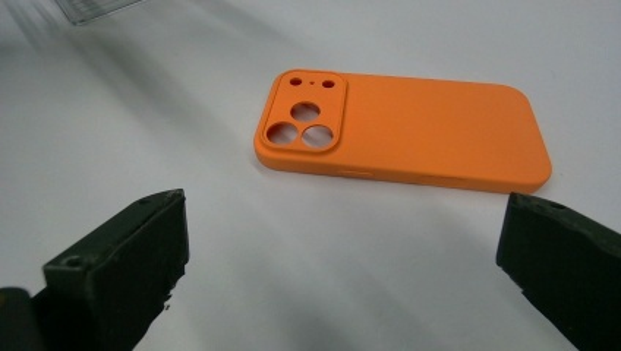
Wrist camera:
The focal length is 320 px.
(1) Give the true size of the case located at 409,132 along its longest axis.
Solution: 15.1 cm
